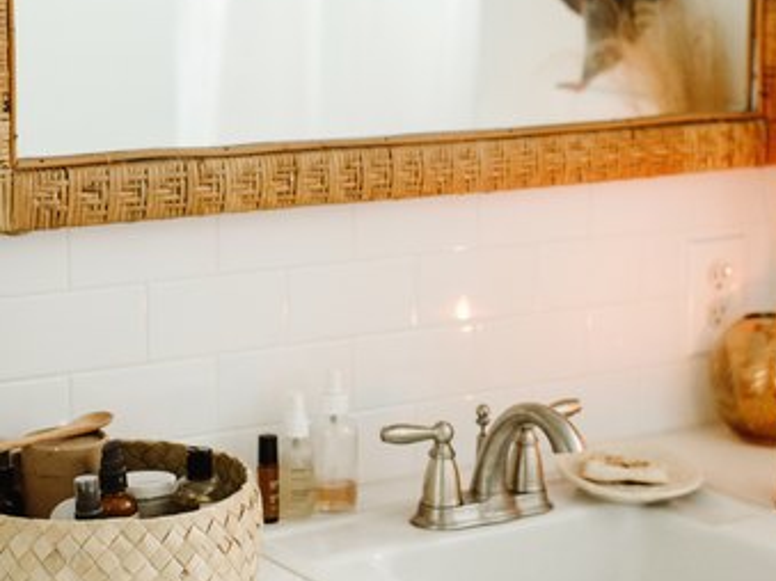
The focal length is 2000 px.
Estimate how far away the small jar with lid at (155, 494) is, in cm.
186.2
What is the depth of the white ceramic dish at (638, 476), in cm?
222.5
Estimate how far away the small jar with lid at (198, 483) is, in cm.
193.2
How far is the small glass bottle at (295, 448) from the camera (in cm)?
212.7
